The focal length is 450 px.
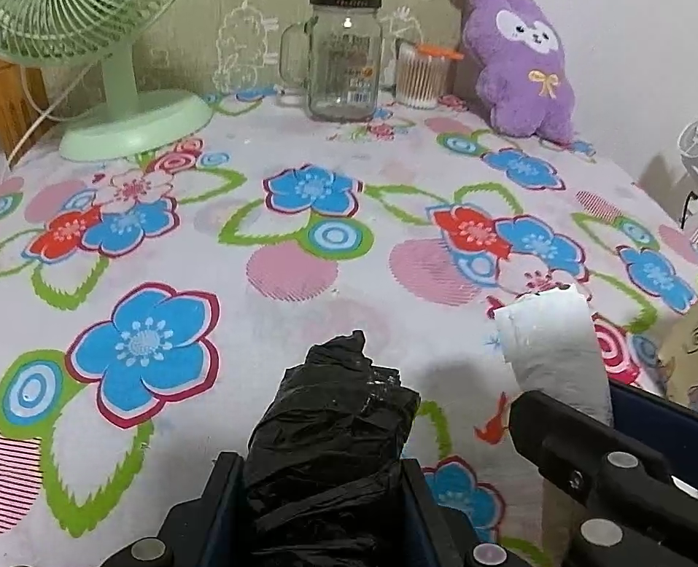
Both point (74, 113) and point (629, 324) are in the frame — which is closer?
point (629, 324)

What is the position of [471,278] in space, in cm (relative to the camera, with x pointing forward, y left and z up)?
(27.1, -7.6, 0.4)

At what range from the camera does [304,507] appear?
0.282 ft

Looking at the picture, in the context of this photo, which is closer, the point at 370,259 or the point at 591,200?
the point at 370,259

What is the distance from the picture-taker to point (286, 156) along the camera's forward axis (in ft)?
1.268

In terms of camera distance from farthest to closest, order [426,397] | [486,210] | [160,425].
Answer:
[486,210] → [426,397] → [160,425]

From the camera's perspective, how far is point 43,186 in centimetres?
34.7

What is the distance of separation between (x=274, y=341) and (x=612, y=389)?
0.516 feet

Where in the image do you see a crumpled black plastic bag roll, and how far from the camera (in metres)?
(339, 395), 0.105 metres

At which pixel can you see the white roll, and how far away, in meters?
(554, 344), 0.126 meters

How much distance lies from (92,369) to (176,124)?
0.305 metres

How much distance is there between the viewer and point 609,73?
0.595 metres

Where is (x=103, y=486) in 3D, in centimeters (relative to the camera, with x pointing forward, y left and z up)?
(15.2, 10.2, -8.2)

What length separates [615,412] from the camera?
116mm

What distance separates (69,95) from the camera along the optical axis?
1.590ft

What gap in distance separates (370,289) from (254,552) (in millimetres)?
186

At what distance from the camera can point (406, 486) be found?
92 mm

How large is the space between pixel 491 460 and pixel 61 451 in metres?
0.194

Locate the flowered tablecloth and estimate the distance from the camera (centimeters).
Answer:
(310, 249), 28.2 centimeters

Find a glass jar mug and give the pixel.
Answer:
(343, 57)

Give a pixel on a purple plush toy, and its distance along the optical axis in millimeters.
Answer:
(521, 60), 459 millimeters

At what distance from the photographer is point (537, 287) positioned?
0.272 meters
